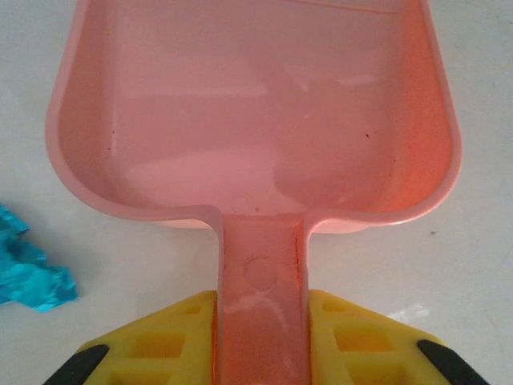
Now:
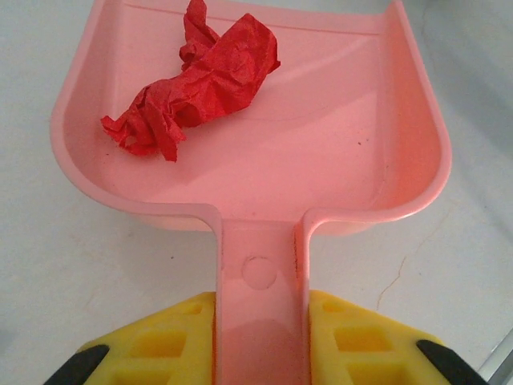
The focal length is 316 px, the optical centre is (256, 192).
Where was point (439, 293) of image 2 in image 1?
out of view
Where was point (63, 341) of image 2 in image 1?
[162, 297]
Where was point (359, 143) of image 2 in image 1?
moved
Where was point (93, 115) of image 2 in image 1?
moved
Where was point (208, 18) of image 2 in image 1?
out of view
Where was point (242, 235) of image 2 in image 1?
moved
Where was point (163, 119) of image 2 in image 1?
moved
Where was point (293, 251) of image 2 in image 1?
moved
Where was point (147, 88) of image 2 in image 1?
moved
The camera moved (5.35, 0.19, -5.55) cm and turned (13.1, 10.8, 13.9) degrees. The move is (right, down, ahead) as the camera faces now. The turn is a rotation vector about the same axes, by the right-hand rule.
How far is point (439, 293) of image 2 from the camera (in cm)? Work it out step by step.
Match in image 1: out of view, so can't triangulate
Estimated depth ≈ 22.9 cm
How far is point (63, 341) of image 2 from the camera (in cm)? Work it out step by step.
Match in image 1: (162, 297)
Lens distortion: small
With the camera's turn undone = (162, 297) rotated by (-13.1, -10.8, -13.9) degrees = (121, 430)
Shift in y = 430 − 341 = 89 px
Pixels from centre = 430 − 192 = 238 px
Depth = (focal length × move down − pixels from centre × move ahead) ÷ shift = (316 × 0.19 − 238 × (-5.55)) ÷ 89 = (60.04 − (-1320.9)) ÷ 89 = 1380.94 ÷ 89 = 15.5 cm
